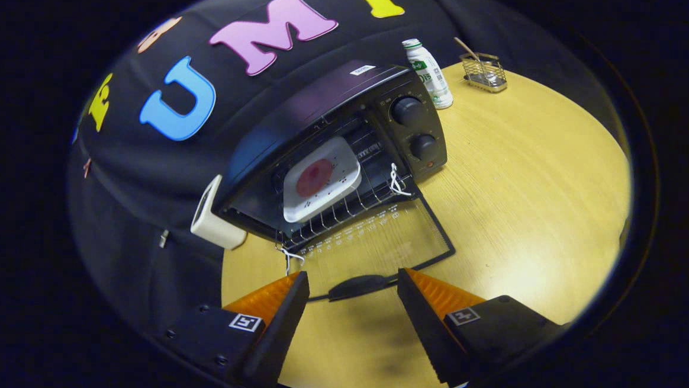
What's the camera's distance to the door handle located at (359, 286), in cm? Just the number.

24.9

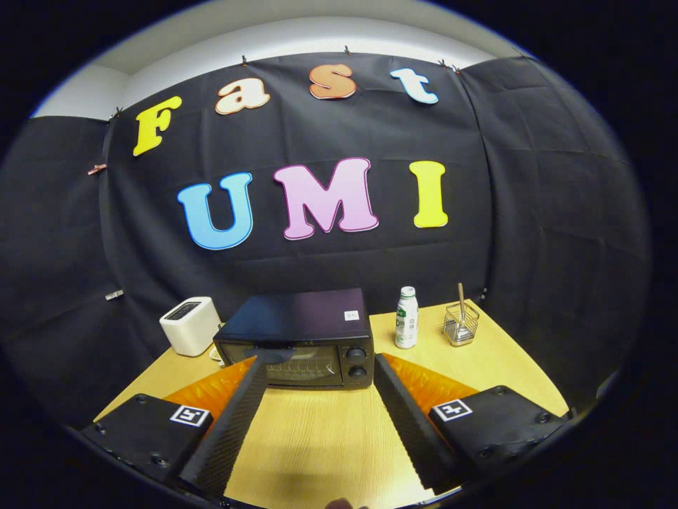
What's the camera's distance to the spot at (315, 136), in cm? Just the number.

77.0

